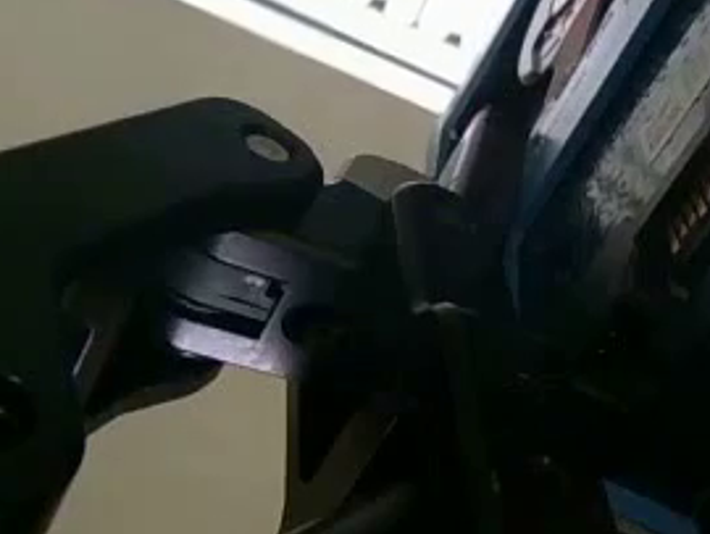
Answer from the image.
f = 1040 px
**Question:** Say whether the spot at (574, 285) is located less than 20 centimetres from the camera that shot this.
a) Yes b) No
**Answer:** a)

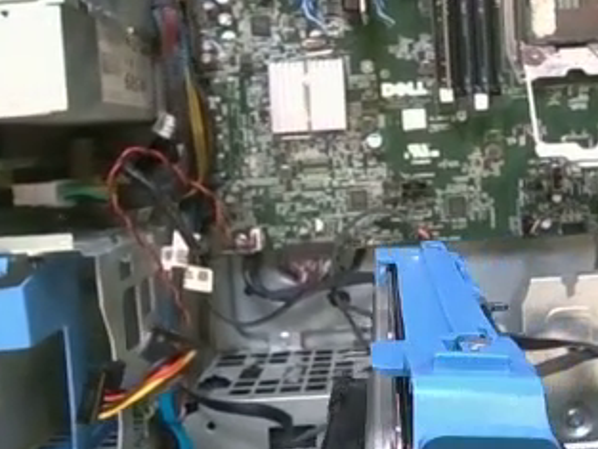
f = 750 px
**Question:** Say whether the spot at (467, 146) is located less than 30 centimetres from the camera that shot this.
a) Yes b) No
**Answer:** b)

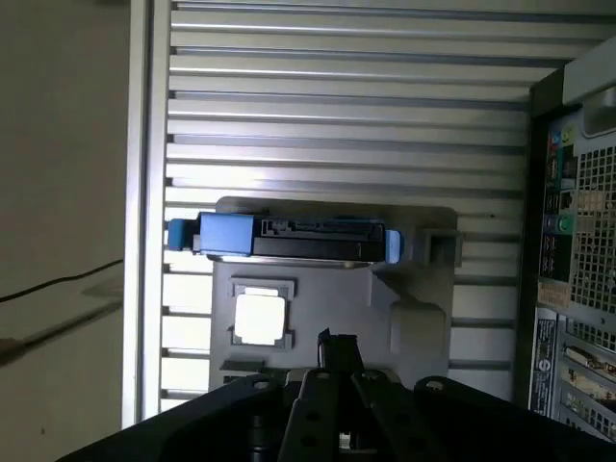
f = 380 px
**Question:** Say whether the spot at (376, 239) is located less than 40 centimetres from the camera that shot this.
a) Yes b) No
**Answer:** a)

